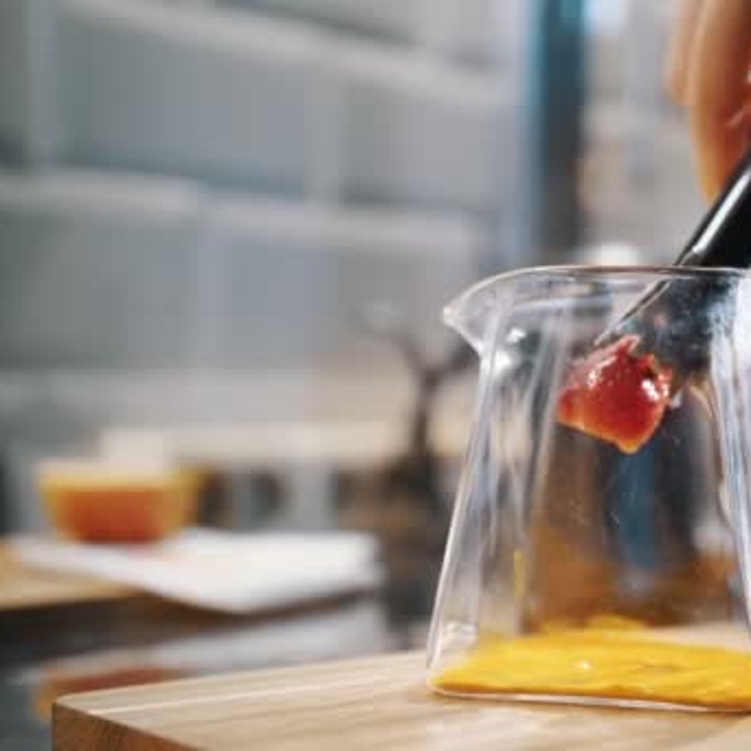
**Question:** what is distance of the glass teapot to the camera
I need it in centimeters. A rough figure will do.
**Answer:** Around 57 cm

**Question:** Please tell me the depth of the glass pitcher base near column 611, row 670 as seen from the camera. I need it in centimeters. A rough figure will do.
**Answer:** Around 56 cm

**Question:** Length of the straight line joining the glass teapot near column 637, row 517 and the spot at column 550, row 596? I need it in centimeters. A rough figure will do.
**Answer:** Around 4 cm

**Question:** Using depth, how far is the glass pitcher base near column 611, row 670 from the spot at column 607, row 488? I need it in centimeters. A rough figure will do.
**Answer:** Around 5 cm

**Question:** How far into the scene is the spot at column 607, row 488, counting from the camera? I need it in centimeters. A rough figure will do.
**Answer:** Around 57 cm

